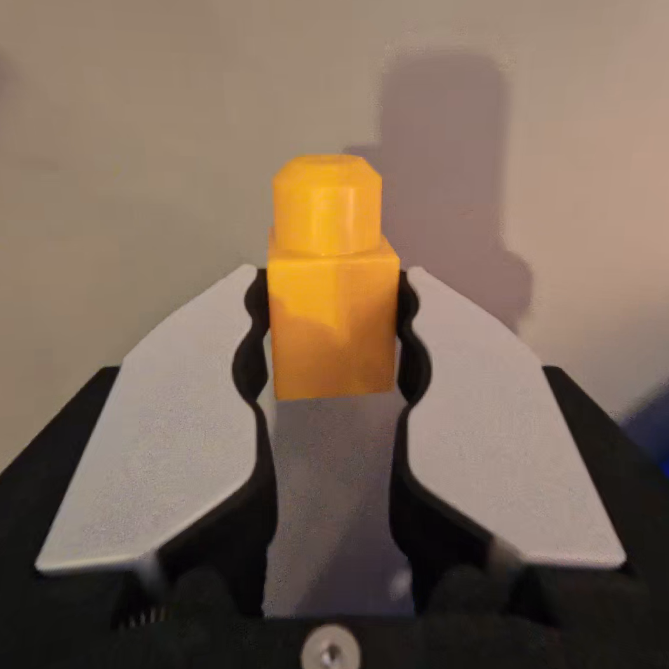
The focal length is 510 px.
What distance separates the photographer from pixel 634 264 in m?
0.203

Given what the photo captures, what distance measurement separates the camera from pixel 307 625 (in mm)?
55

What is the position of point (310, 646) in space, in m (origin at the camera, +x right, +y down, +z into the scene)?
(-0.002, 0.031, 0.054)

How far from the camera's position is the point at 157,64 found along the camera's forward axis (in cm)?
21.7

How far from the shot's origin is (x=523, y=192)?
20.4cm

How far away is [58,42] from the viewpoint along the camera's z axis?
0.221 m

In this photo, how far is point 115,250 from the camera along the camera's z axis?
0.235 m

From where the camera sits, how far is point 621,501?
0.071 metres

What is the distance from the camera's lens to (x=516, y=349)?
0.098 meters

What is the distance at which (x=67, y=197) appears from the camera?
0.234 m

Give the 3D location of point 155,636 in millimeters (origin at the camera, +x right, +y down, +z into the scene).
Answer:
(-18, 30, 54)
